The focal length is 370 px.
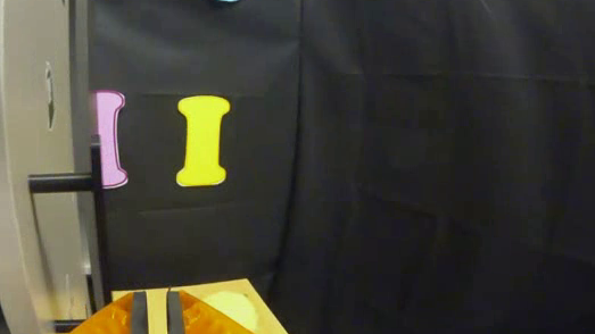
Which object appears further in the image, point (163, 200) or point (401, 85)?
point (163, 200)

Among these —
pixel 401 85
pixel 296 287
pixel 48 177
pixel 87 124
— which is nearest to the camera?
pixel 48 177

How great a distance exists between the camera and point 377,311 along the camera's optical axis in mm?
918

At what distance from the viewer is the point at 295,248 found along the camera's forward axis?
4.081 feet

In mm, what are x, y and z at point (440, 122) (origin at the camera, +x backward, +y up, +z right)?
(-774, 98, 330)

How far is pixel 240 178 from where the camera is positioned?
115.7 centimetres

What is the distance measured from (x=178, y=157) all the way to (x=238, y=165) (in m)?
0.198

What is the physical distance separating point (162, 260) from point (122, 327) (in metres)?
1.087

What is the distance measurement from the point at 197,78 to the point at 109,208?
507 mm

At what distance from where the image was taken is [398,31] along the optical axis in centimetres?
83.5

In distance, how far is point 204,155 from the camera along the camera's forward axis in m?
1.073

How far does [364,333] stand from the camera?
94.3cm

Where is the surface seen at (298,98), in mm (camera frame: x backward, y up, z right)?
(-1195, 252, 10)

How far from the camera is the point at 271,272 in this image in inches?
51.99

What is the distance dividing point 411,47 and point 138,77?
73.3cm

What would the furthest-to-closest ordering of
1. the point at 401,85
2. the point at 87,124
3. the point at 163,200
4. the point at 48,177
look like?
1. the point at 163,200
2. the point at 401,85
3. the point at 87,124
4. the point at 48,177

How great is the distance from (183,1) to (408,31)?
63.9cm

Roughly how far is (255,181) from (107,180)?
46.9cm

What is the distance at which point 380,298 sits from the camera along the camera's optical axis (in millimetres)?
915

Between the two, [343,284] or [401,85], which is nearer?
[401,85]

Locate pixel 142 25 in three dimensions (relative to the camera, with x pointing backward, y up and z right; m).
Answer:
(-0.877, 0.450, -0.407)

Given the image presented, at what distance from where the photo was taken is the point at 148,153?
3.215 feet

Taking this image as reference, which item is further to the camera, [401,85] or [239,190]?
[239,190]
